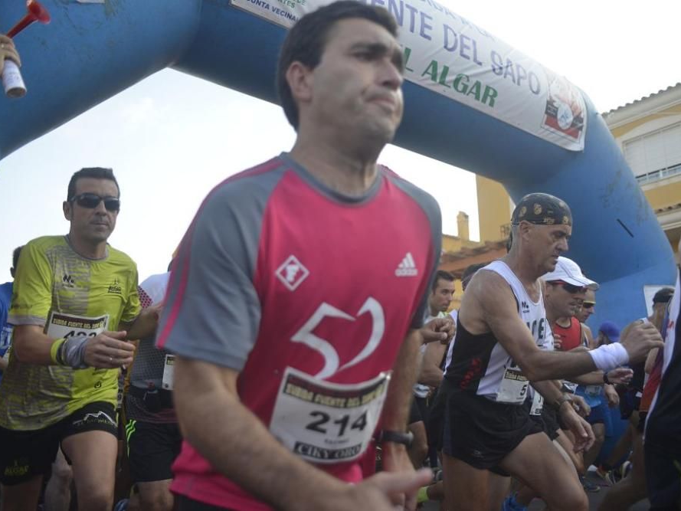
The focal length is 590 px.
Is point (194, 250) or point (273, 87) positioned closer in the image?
point (194, 250)

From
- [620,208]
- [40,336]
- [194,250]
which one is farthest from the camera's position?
[620,208]

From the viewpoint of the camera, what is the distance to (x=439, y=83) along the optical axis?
6.40 m

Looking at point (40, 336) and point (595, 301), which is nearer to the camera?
point (40, 336)

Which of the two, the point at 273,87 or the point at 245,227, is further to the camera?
the point at 273,87

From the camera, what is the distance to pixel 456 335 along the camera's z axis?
11.5 ft

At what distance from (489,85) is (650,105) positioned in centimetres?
1118

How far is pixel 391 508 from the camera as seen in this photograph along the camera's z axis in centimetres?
96

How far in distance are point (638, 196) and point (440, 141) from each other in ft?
11.0

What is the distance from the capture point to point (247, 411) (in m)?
1.05

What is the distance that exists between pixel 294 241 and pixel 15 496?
2.89 metres

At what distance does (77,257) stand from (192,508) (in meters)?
2.48

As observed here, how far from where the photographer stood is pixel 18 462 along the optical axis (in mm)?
3182

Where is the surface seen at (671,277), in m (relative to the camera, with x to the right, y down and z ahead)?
(4.58, 0.31, 8.13)

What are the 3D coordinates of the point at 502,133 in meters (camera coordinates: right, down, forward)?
(1.97, -1.47, 7.15)

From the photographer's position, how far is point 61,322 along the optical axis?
328 centimetres

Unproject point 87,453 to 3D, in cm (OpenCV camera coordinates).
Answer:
(-126, 99, 300)

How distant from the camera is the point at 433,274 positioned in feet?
5.46

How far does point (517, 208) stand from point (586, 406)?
52.6 inches

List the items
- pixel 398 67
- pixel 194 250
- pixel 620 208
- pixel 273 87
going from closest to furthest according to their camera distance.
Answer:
pixel 194 250 → pixel 398 67 → pixel 273 87 → pixel 620 208

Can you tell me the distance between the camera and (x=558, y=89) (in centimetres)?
759

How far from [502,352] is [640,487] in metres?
1.20

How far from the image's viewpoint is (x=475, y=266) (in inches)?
220
